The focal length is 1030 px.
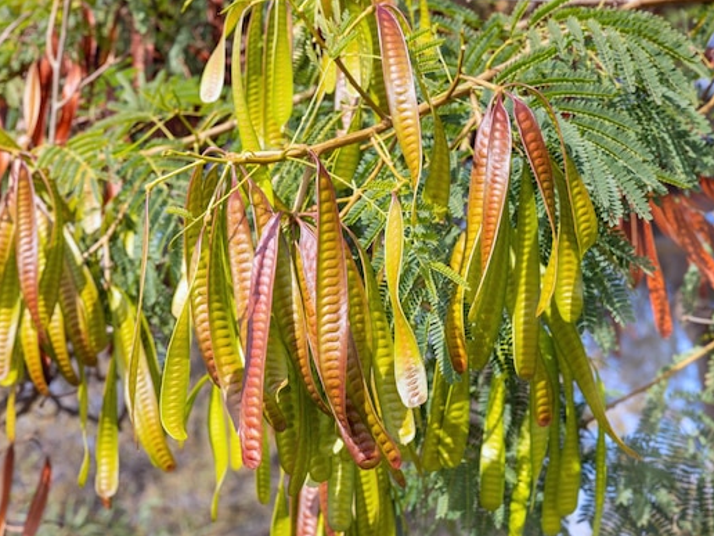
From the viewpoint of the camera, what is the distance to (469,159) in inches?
40.6

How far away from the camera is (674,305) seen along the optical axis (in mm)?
1876

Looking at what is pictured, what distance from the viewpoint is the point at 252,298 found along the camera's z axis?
0.57 metres

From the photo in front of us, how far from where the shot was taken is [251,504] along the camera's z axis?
12.6ft

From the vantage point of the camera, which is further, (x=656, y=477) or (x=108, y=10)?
(x=108, y=10)

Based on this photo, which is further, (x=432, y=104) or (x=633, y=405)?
(x=633, y=405)

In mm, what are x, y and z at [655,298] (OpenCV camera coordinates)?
(292, 30, 1006)

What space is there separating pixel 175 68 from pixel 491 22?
0.76 meters

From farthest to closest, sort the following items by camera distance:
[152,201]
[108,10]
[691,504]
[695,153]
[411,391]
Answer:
[108,10] → [691,504] → [152,201] → [695,153] → [411,391]

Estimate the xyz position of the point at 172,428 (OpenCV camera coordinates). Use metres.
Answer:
(-0.12, 0.10, 0.66)

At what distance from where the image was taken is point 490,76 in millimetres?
785

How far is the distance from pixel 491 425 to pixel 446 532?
0.48 meters

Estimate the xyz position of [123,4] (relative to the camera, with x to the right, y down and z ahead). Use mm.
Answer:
(-356, -401, 1575)

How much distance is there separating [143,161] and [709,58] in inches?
24.3

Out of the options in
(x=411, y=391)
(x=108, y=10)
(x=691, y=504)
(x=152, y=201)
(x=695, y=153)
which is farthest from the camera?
(x=108, y=10)

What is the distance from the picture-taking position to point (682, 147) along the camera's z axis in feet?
2.79

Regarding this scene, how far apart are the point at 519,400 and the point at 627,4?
41 cm

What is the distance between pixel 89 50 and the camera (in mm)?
1531

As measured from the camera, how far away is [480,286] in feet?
1.90

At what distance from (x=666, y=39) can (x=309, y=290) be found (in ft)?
1.35

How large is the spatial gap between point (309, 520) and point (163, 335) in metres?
0.43

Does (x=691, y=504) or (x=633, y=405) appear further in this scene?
(x=633, y=405)

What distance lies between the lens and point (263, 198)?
0.61 metres
